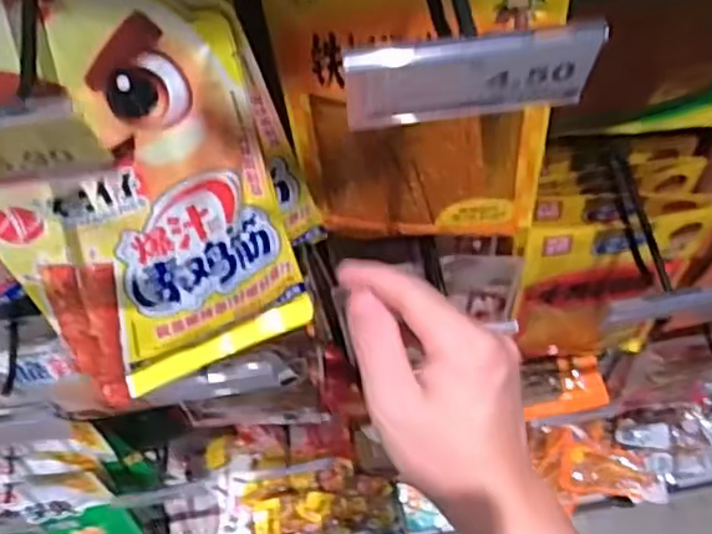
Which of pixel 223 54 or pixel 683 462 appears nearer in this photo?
pixel 223 54

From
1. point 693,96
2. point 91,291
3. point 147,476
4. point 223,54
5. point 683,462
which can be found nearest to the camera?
point 223,54

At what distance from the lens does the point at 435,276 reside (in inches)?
23.21

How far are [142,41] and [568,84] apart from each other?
220 millimetres

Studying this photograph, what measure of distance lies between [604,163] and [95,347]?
46.3 centimetres

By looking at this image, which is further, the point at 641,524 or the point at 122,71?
the point at 641,524

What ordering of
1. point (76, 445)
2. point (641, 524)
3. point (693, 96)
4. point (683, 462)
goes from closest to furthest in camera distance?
point (693, 96), point (76, 445), point (683, 462), point (641, 524)

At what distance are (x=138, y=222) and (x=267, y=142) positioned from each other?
94mm

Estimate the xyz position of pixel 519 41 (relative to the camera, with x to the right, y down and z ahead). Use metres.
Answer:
(0.063, -0.085, 0.289)

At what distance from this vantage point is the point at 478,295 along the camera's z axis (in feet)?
2.32

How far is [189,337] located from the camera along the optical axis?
1.709 ft

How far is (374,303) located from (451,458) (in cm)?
9.0

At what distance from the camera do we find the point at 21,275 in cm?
45.4

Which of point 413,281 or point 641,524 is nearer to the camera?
point 413,281

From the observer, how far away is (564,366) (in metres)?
0.86

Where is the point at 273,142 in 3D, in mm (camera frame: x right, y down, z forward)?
(-51, -77, 486)

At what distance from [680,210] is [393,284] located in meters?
0.38

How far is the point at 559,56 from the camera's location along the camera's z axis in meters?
0.29

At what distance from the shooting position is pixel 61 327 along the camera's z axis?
489 millimetres

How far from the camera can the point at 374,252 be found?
0.75 m

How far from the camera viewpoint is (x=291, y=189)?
1.732ft

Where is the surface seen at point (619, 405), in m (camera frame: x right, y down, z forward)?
(0.421, 0.220, 1.127)

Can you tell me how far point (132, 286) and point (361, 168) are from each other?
0.567 ft
